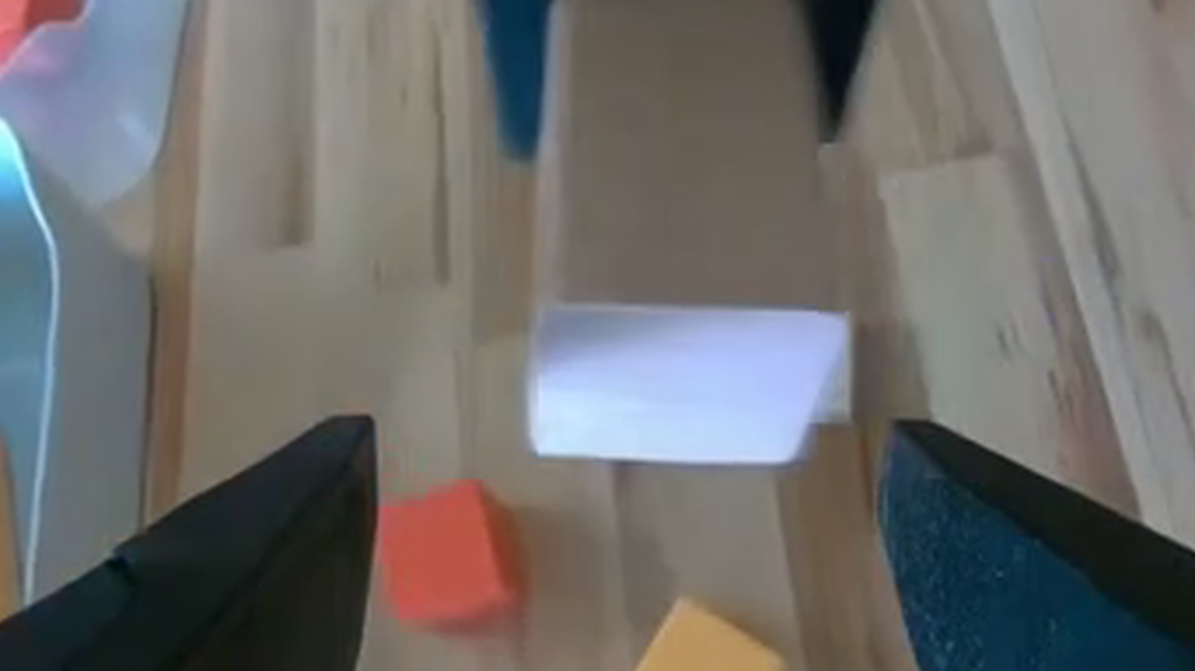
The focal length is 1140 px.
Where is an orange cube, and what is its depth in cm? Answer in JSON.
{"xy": [448, 553], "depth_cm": 29.2}
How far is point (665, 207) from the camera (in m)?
0.12
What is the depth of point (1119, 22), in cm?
34.0
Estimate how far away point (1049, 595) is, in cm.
7.8
